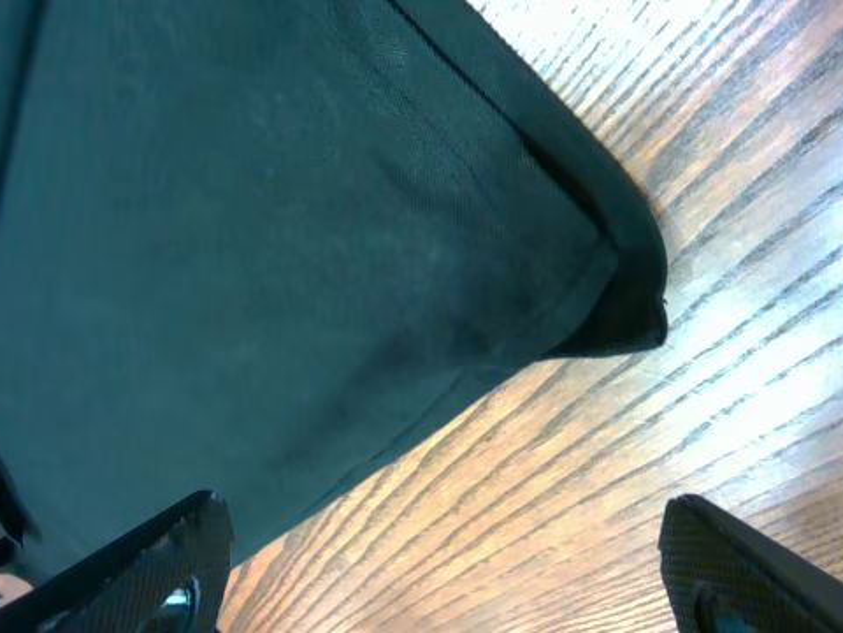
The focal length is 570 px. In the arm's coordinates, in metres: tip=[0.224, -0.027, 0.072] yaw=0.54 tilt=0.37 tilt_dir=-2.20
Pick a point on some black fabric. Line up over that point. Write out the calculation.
Black fabric: pixel (264, 217)
Where the gripper would land: (541, 299)
Offset right in the picture ≈ -0.093 m
Offset up in the picture ≈ 0.008 m
Picture right, in the arm's axes = (cos(yaw), sin(yaw)) = (cos(0.54), sin(0.54)) = (0.858, 0.514)
Picture up, in the arm's axes = (-sin(yaw), cos(yaw)) = (-0.514, 0.858)
Move = offset right × picture right + offset up × picture up = -0.093 × (0.858, 0.514) + 0.008 × (-0.514, 0.858) = (-0.084, -0.041) m
Target = tip + move = (0.224, -0.027) + (-0.084, -0.041) = (0.140, -0.068) m
Distance to move = √((-0.084)² + (-0.041)²) = 0.093 m
Lined up to begin with (within 0.02 m)? 0.093 ≥ 0.02, so no
